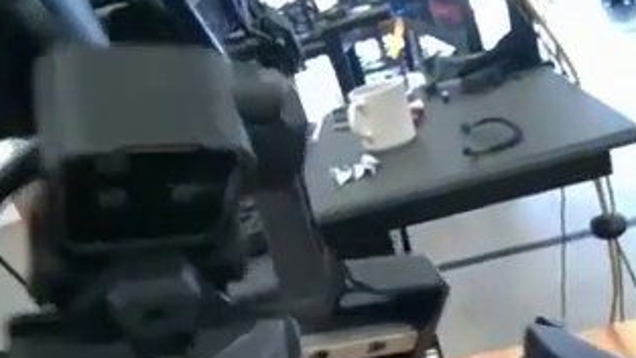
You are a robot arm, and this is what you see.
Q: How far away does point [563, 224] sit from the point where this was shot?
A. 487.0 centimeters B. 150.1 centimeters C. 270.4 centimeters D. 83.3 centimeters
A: C. 270.4 centimeters
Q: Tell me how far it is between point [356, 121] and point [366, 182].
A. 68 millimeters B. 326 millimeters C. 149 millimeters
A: C. 149 millimeters
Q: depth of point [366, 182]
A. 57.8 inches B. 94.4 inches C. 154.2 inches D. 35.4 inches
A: D. 35.4 inches
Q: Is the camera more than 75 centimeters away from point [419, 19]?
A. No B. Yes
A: B. Yes
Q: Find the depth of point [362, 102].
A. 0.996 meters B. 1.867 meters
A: A. 0.996 meters
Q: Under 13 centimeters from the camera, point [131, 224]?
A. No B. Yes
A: A. No
